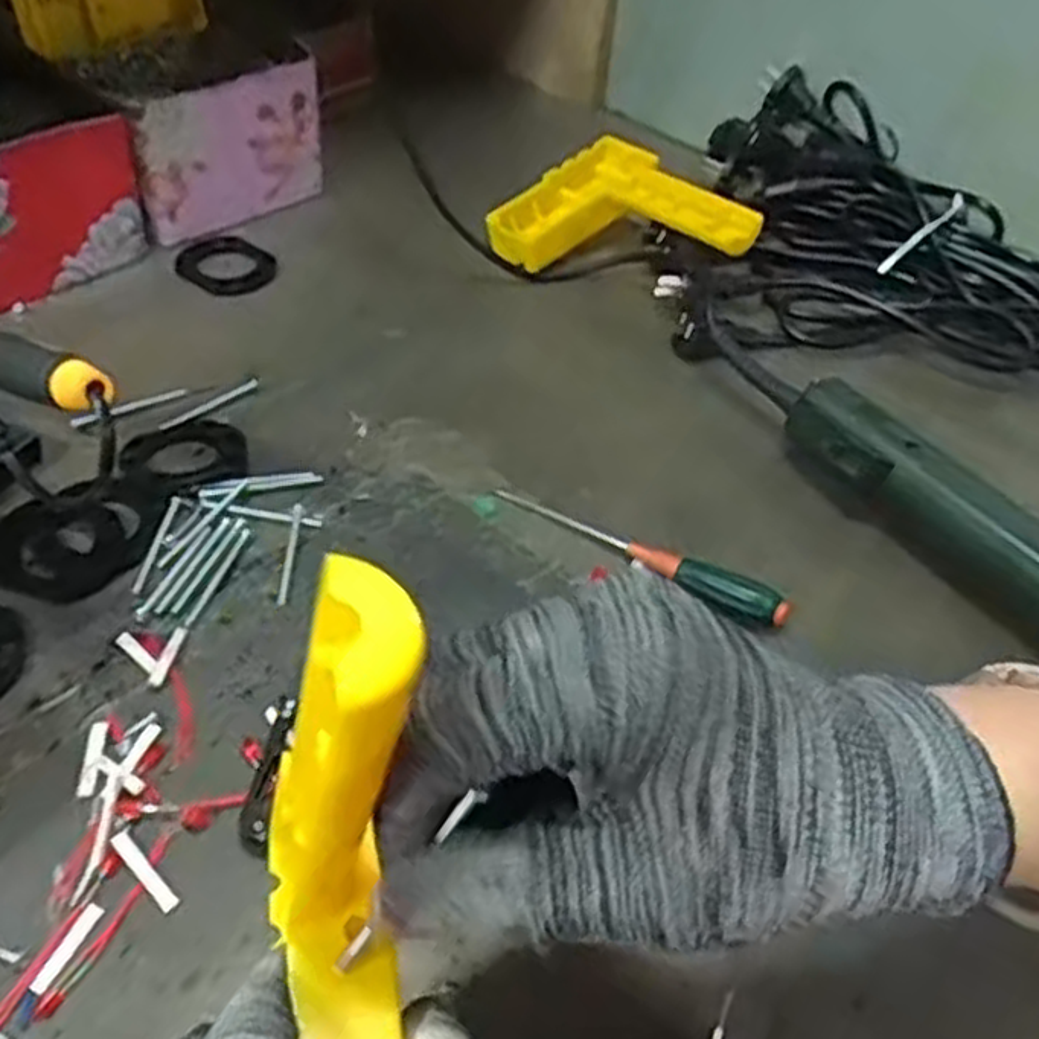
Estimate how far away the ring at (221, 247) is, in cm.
61.8
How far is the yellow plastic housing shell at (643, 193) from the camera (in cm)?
65.4
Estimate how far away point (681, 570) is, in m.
0.462
